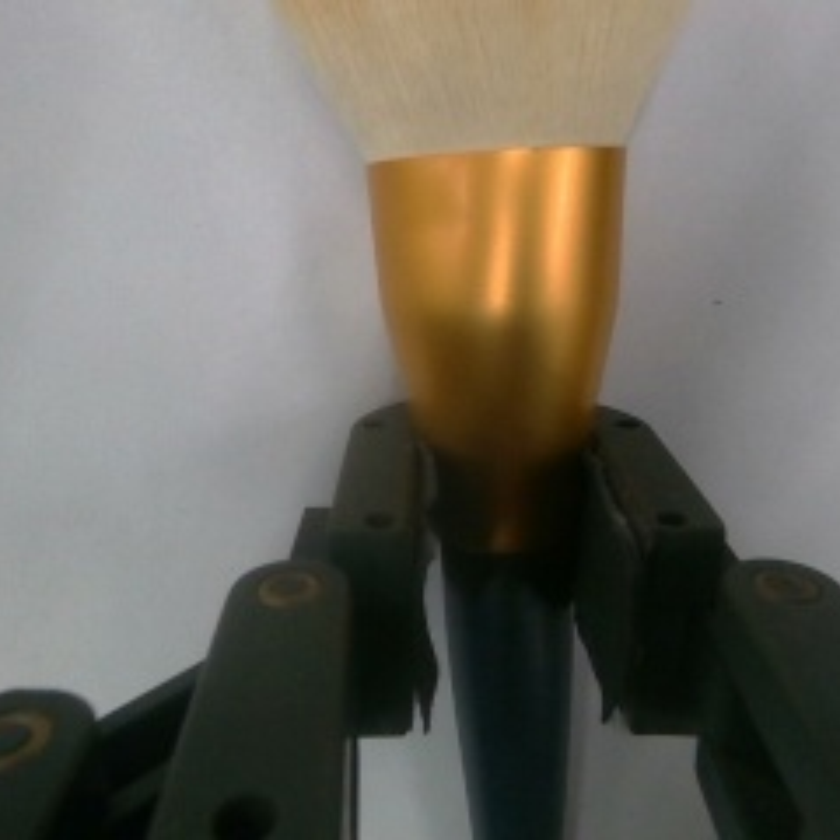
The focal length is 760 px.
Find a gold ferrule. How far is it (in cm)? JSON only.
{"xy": [491, 218], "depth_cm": 6.7}
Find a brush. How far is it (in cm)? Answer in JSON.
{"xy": [488, 92], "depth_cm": 6.5}
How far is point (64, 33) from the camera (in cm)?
9.2
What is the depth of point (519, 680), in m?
0.083
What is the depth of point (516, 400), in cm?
7.2
